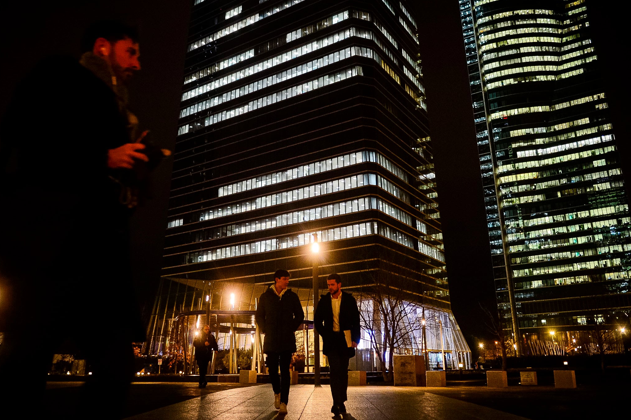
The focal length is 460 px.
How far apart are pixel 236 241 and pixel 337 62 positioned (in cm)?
3278

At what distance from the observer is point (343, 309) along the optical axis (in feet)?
23.0

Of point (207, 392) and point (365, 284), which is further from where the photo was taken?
point (365, 284)

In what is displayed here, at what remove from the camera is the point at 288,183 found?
69.8m

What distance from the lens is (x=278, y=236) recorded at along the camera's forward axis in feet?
223

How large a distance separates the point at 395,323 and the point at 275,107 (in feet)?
157

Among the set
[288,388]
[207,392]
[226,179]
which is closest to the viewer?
[288,388]

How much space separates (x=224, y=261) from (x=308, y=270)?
50.4 ft

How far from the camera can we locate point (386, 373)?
2702 cm

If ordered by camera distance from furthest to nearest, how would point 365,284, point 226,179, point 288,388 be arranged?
point 226,179 > point 365,284 > point 288,388

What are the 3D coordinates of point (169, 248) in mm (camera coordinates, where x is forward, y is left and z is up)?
(77795, 24772, -6452)

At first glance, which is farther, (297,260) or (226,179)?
(226,179)

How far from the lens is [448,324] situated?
69.8 m

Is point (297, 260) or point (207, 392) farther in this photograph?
point (297, 260)

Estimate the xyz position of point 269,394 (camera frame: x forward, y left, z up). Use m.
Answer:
(10.27, 1.02, -4.07)

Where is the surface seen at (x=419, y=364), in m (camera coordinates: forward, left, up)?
(18.47, -4.12, -6.11)

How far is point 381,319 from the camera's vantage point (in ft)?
145

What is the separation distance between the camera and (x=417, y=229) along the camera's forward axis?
73686 mm

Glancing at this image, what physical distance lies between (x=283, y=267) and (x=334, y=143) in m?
20.3

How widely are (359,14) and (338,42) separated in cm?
602

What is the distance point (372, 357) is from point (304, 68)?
156 feet

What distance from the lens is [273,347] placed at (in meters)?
6.79

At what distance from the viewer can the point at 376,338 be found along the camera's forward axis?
4745 centimetres
